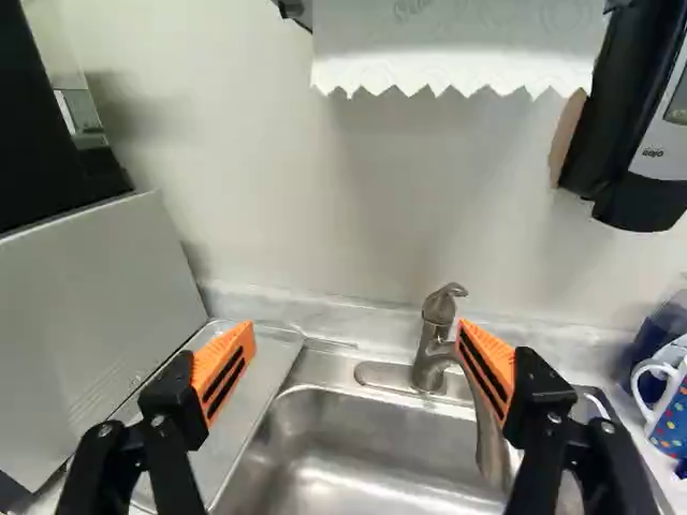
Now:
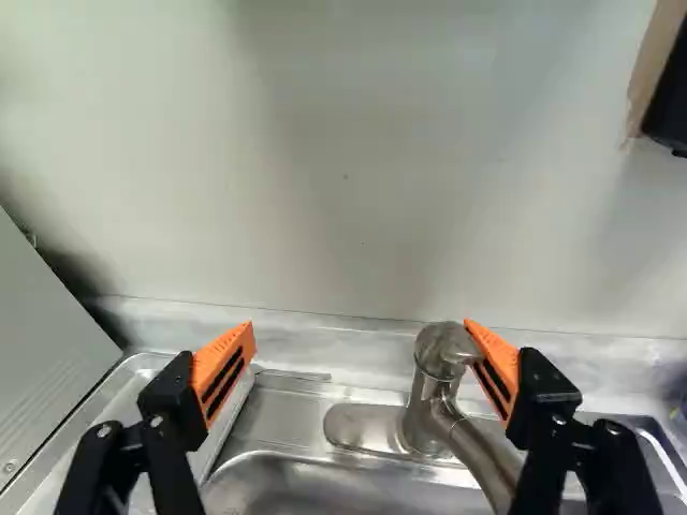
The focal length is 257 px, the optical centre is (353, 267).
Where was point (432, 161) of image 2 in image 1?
[436, 196]
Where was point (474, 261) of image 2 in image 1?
[463, 260]
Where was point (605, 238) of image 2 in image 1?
[547, 248]
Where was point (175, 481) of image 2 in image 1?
on the gripper
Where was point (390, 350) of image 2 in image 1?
[403, 325]
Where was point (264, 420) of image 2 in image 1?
[311, 368]
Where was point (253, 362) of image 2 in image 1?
[301, 331]
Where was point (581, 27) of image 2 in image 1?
[517, 131]
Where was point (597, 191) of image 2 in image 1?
[536, 218]
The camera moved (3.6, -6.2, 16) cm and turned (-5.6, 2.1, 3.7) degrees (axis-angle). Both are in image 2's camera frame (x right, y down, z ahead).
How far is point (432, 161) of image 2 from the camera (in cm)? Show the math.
Match in image 1: (436, 196)
Lens distortion: small
Without the rotation = (436, 196) rotated by (5.6, -2.1, -3.7) degrees = (423, 164)
Disparity in x = 423 - 432 = -9 px, too small to triangulate
Estimated depth ≈ 24.2 cm
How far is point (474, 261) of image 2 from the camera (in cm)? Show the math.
Match in image 1: (463, 260)
Lens distortion: small
Without the rotation = (463, 260) rotated by (5.6, -2.1, -3.7) degrees = (451, 228)
Disparity in y = 228 - 261 = -33 px
Pixels from centre = 228 - 267 = -39 px
Depth = (focal length · move down - pixels from centre · move ahead) / disparity = (257 · (-6.2) - (-39) · 16) / (-33) = (-1593.4 - (-624)) / (-33) = -969.4 / (-33) = 29.4 cm
